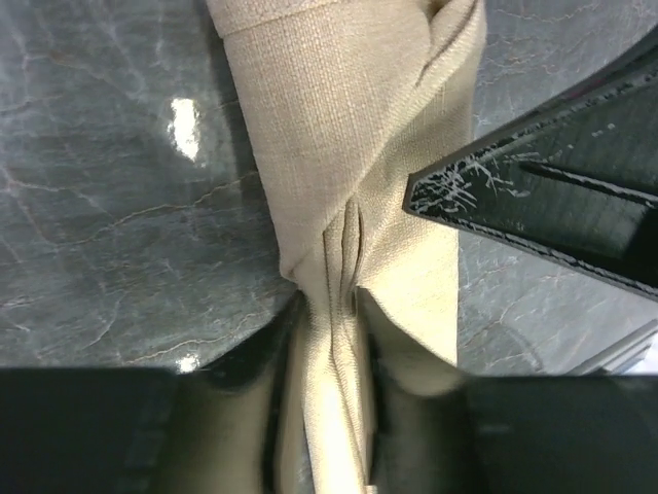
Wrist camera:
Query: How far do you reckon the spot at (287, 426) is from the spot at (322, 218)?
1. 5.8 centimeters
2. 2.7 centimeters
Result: 1
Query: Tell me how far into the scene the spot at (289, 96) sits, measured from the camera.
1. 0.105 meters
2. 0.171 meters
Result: 1
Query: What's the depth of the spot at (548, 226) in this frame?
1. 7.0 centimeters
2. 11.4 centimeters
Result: 2
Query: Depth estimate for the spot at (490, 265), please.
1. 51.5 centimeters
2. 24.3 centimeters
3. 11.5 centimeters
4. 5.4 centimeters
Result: 2
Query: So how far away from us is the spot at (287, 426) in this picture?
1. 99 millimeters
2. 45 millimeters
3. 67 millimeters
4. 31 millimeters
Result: 1
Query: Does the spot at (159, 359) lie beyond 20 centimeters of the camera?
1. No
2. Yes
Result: 1
